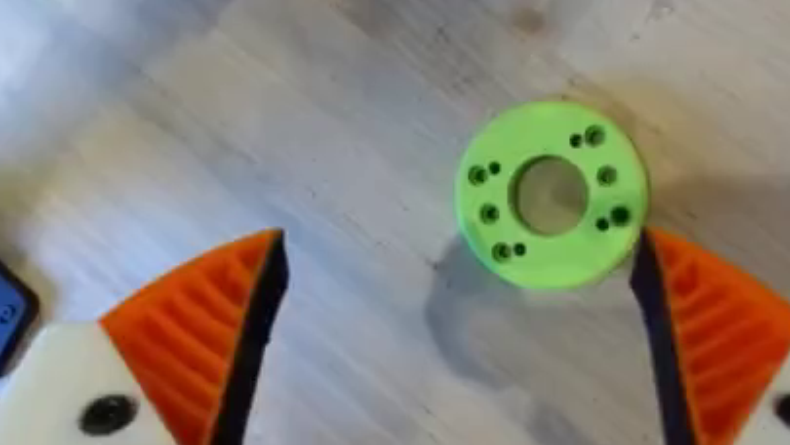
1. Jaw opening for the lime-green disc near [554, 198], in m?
Approximately 0.087 metres
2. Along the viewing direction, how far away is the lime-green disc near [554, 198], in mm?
Approximately 344 millimetres
